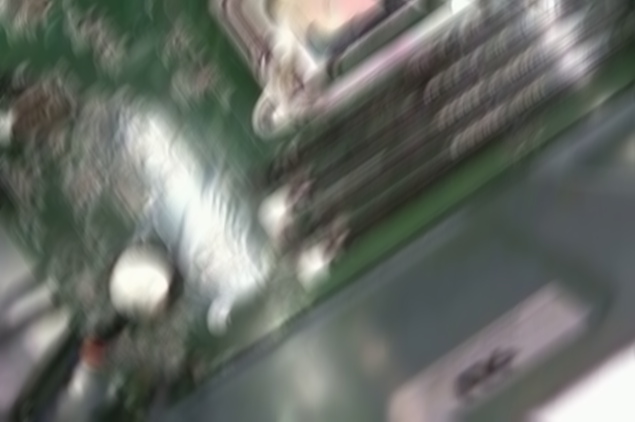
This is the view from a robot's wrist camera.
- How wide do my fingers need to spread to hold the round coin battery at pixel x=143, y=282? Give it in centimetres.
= 2.3
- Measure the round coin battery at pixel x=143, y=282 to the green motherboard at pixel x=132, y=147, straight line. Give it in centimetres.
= 4.6
